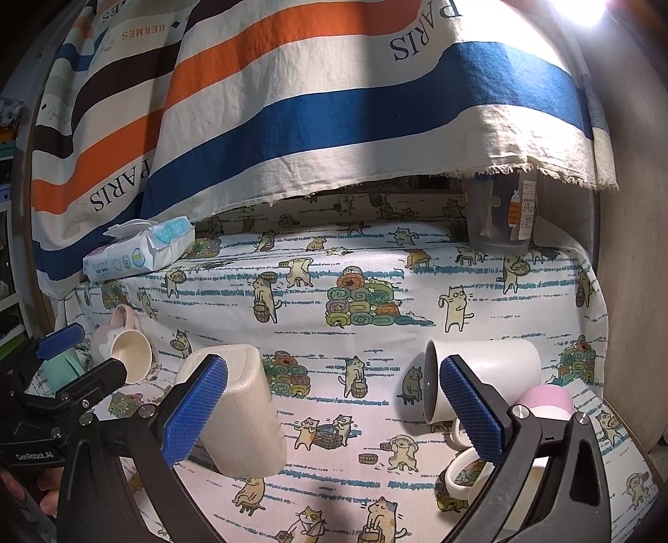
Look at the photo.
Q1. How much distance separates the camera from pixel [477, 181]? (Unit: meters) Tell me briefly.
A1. In camera coordinates, pixel [477, 181] has a depth of 0.21 meters.

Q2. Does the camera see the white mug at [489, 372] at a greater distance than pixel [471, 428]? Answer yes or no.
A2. yes

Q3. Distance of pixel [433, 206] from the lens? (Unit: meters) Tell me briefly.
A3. Pixel [433, 206] lies at roughly 0.36 meters from the camera.

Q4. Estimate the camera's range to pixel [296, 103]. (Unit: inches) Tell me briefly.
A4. The z-distance from the camera to pixel [296, 103] is 9 inches.

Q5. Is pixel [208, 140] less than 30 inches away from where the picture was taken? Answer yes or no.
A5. yes

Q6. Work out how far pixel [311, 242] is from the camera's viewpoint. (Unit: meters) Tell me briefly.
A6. The depth of pixel [311, 242] is 0.33 meters.

